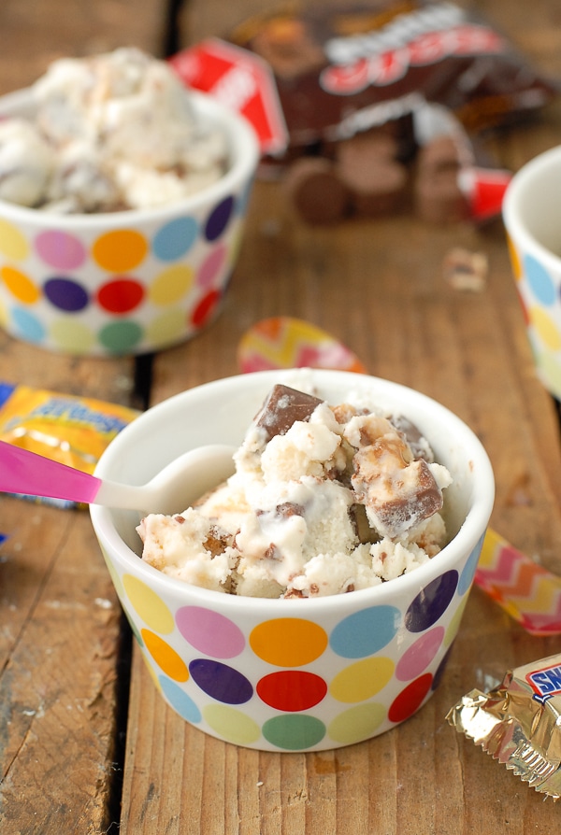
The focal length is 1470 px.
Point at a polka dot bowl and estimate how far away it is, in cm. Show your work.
Position in the image: (293, 638)
Edge pixels: (113, 442), (427, 697)
Size in pixels = sqrt((427 - 113)^2 + (697 - 442)^2) = 405 px
Real size ≈ 9.2 cm
Distance from the camera = focal length * real size / size in pixels = 1470 * 9.2 / 405 = 33.4 cm
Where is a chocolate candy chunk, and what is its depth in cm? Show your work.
Position in the image: (317, 191)
Edge pixels: (295, 162), (339, 219)
Size in pixels = sqrt((339 - 295)^2 + (219 - 162)^2) = 72 px
Real size ≈ 2.8 cm
Distance from the camera = focal length * real size / size in pixels = 1470 * 2.8 / 72 = 57.2 cm
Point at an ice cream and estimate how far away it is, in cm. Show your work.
Position in the image: (310, 505)
Edge pixels: (142, 556), (442, 466)
Size in pixels = sqrt((442 - 142)^2 + (556 - 466)^2) = 313 px
Real size ≈ 7.1 cm
Distance from the camera = focal length * real size / size in pixels = 1470 * 7.1 / 313 = 33.3 cm
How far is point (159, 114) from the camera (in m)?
0.478
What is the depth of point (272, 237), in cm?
56.7
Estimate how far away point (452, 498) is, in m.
0.355
